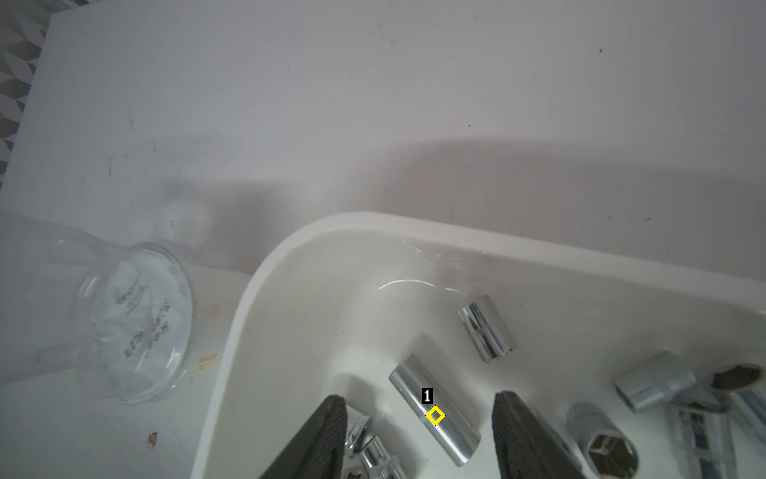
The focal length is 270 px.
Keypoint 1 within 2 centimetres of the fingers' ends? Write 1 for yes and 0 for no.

0

